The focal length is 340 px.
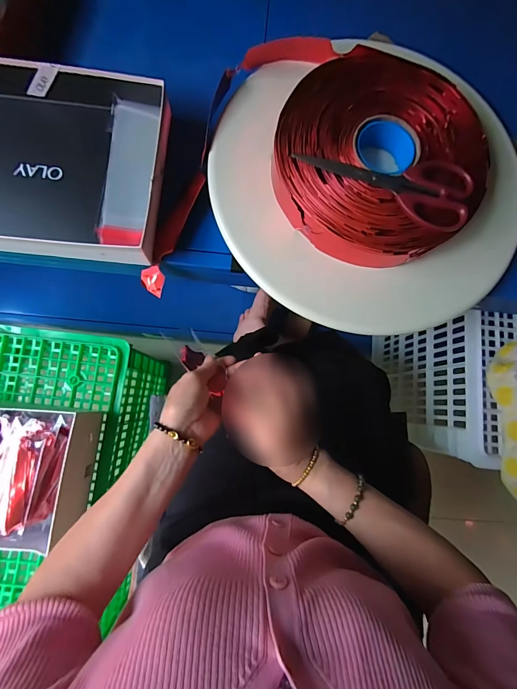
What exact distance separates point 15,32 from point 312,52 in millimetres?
366

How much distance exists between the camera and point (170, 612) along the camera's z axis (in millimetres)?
221

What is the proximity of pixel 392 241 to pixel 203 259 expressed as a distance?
0.23 metres

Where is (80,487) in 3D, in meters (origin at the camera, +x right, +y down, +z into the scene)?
(-0.290, 0.233, 0.551)

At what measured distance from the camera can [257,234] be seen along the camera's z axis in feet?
1.34

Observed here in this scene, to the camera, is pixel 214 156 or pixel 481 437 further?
pixel 481 437

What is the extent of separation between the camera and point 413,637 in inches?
9.48

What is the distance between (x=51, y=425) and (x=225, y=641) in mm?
462

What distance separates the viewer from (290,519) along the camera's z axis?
1.191ft

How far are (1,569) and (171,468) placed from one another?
49.5 cm

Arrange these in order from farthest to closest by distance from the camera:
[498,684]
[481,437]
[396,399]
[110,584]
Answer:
[396,399] → [481,437] → [110,584] → [498,684]

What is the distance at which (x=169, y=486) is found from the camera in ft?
1.12

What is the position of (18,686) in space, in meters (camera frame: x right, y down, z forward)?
(-0.154, 0.219, 0.217)

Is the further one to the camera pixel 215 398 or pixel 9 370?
pixel 9 370

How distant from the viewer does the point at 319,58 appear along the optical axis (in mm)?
442

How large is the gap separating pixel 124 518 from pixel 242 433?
0.14 m

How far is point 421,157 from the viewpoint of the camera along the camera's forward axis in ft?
1.31

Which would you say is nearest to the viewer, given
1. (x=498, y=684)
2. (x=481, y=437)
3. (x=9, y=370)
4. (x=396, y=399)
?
(x=498, y=684)

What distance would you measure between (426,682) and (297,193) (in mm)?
416

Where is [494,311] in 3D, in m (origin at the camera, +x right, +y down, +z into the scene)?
(0.402, -0.056, 0.577)

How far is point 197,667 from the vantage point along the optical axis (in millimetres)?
192

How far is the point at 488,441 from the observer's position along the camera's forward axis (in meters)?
0.54
